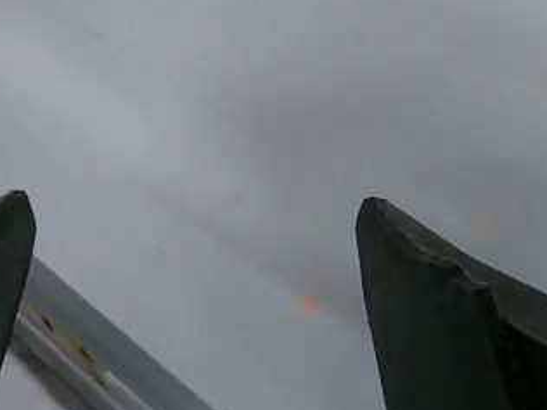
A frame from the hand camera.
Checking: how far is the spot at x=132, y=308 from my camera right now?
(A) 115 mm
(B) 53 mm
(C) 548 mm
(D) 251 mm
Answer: (D)
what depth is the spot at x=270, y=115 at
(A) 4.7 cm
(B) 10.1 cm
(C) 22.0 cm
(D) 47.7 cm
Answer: (C)
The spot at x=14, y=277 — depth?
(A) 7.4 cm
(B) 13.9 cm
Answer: (B)
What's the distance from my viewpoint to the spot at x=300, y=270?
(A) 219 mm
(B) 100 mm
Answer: (A)
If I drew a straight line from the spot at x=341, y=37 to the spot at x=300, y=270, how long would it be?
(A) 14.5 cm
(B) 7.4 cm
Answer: (B)
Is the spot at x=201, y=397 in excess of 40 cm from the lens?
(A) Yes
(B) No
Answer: (B)
